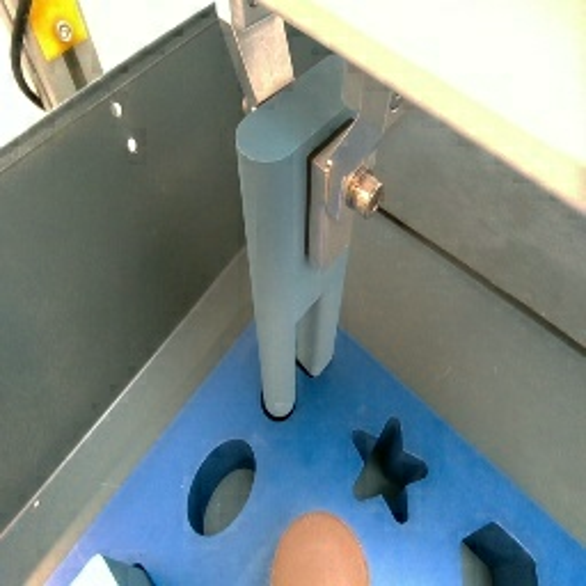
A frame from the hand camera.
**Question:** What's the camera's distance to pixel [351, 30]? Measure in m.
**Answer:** 0.070 m.

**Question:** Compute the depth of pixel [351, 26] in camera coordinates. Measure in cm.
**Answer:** Close to 7.0 cm.

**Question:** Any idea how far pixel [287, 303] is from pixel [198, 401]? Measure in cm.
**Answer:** About 11.2 cm apart.

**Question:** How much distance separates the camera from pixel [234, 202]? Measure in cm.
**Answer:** 32.5 cm from the camera.

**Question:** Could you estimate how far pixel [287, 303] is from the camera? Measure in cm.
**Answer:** Looks like 14.5 cm.

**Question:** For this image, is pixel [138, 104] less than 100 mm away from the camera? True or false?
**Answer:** False.

